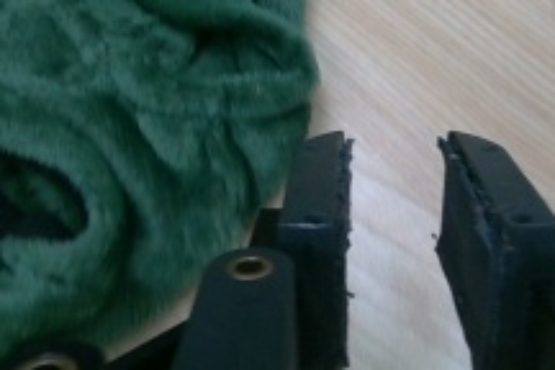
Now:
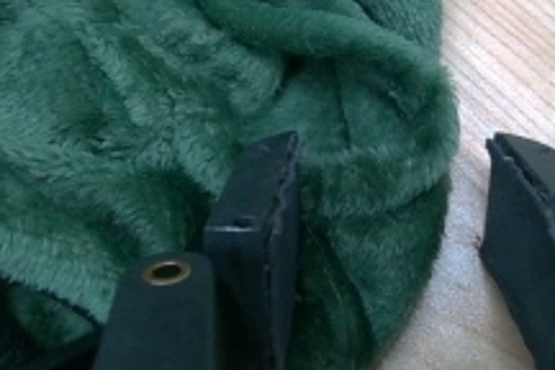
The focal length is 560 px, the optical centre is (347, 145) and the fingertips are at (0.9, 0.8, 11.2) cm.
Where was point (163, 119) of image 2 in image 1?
[104, 60]
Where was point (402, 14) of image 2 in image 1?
[276, 2]
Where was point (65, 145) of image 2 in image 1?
[41, 78]
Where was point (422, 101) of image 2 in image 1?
[290, 53]
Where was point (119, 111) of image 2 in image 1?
[75, 57]
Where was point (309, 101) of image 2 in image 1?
[214, 62]
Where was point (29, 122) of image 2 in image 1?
[15, 67]
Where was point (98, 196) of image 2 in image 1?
[66, 109]
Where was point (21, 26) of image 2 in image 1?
[7, 10]
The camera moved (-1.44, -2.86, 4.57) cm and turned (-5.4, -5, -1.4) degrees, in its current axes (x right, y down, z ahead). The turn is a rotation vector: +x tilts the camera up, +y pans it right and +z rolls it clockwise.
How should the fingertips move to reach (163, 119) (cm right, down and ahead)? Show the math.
In image 1: (104, 60)
Lens distortion: small
With the camera's turn undone = (104, 60) rotated by (5.4, 5, 1.4) degrees = (159, 4)
Disparity in y = 4 - 119 = -115 px
Pixels from centre = 4 - 145 = -141 px
Depth = (focal length * move down - pixels from centre * move ahead) / disparity = (560 * (-2.86) - (-141) * 4.57) / (-115) = (-1601.6 - (-644.37)) / (-115) = -957.23 / (-115) = 8.3 cm
Right of the camera = (x - centre x) * depth / focal length = (163 - 347) * 8.3 / 560 = -2.7 cm
Down from the camera = (y - centre y) * depth / focal length = (119 - 145) * 8.3 / 560 = -0.4 cm
Offset = (right, down, depth) - fingertips = (-2.7, -0.4, 8.3) - (0.9, 0.8, 11.2) = (-3.6, -1.2, -2.9) cm
Between the fingers? no
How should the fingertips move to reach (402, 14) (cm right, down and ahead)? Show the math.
In image 1: (276, 2)
Lens distortion: small
With the camera's turn undone = (276, 2) rotated by (5.4, 5, 1.4) degrees = (328, -56)
Disparity in x = 328 - 402 = -74 px
Pixels from centre = 328 - 347 = -19 px
Depth = (focal length * move right - pixels from centre * move ahead) / disparity = (560 * (-1.44) - (-19) * 4.57) / (-74) = (-806.4 - (-86.83)) / (-74) = -719.57 / (-74) = 9.7 cm
Right of the camera = (x - centre x) * depth / focal length = (402 - 347) * 9.7 / 560 = 1.0 cm
Down from the camera = (y - centre y) * depth / focal length = (14 - 145) * 9.7 / 560 = -2.3 cm
Offset = (right, down, depth) - fingertips = (1.0, -2.3, 9.7) - (0.9, 0.8, 11.2) = (0.1, -3.1, -1.5) cm
Between the fingers? no
